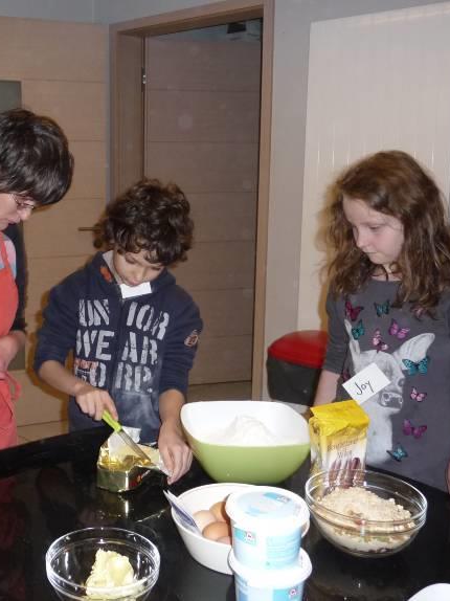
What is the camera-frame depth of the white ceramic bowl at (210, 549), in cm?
99.6
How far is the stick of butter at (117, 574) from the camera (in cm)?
92.3
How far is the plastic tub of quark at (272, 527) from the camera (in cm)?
78.3
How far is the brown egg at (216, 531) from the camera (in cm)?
101.8
